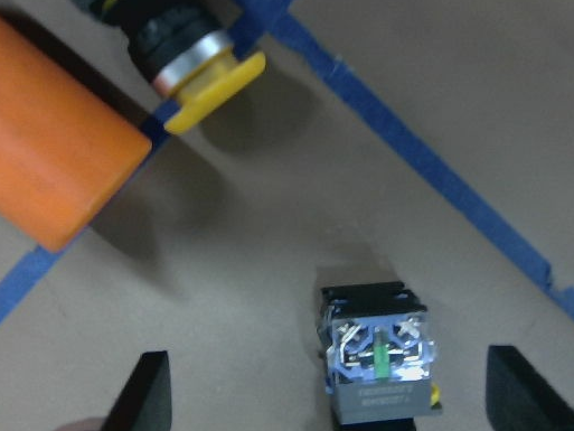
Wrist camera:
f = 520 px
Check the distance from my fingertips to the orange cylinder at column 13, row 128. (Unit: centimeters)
11.2
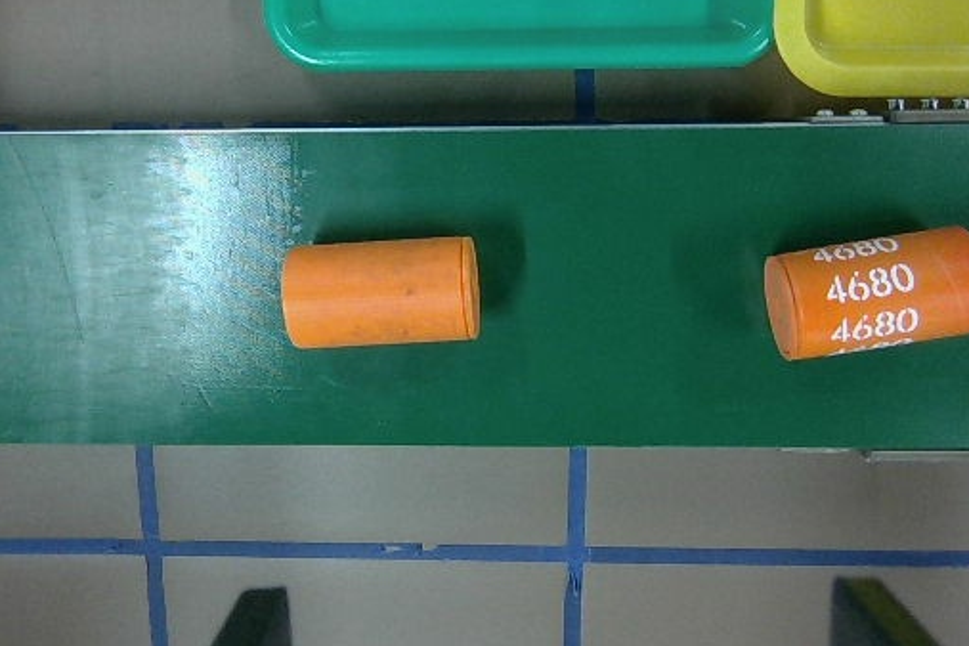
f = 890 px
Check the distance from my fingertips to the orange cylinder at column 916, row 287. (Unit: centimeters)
27.5
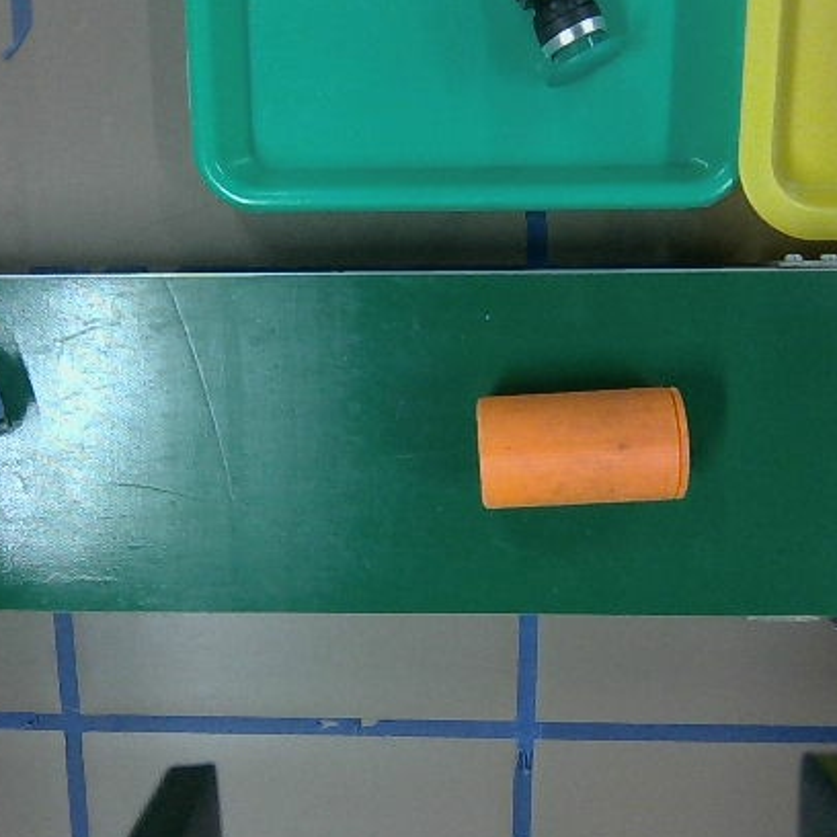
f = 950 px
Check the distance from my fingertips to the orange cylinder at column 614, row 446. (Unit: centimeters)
23.0
